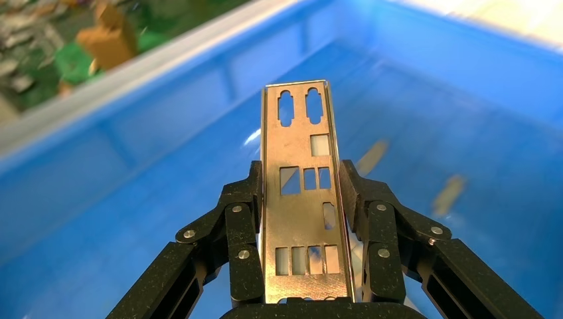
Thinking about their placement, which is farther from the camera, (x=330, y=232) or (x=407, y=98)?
(x=407, y=98)

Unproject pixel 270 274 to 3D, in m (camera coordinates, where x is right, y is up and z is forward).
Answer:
(-0.006, -0.055, 0.142)

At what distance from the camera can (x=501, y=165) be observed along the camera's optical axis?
10.50 inches

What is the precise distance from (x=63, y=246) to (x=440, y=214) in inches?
12.34

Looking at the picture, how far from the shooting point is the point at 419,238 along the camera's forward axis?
10.4 centimetres

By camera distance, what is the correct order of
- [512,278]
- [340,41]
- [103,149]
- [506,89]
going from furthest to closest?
[340,41]
[506,89]
[103,149]
[512,278]

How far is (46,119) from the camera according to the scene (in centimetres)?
34.5

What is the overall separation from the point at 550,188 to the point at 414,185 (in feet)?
0.380

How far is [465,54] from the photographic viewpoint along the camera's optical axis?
0.299m

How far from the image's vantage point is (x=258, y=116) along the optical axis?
0.319 meters

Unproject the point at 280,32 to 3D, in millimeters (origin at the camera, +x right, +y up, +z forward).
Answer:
(-2, 148, 325)

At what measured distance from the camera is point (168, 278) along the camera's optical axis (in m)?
0.086

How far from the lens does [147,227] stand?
0.795 ft

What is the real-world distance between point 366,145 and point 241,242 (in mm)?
218

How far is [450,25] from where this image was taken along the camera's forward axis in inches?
11.54

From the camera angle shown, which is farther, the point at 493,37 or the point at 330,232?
the point at 493,37

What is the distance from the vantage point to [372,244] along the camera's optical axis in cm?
9.8

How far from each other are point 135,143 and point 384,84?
0.912 feet

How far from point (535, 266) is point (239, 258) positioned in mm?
238

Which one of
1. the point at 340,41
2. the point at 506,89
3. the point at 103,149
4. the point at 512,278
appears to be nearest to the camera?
the point at 512,278

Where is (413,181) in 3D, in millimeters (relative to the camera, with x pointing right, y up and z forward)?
(119, -17, 261)

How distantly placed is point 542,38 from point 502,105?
19.5cm

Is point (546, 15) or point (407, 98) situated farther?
point (546, 15)
